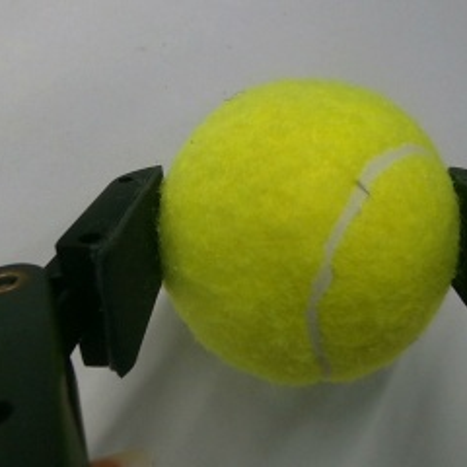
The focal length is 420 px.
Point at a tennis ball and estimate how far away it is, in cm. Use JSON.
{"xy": [308, 216], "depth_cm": 6.2}
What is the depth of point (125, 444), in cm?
10.5
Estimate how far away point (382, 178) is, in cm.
6.5
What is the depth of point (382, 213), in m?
0.064
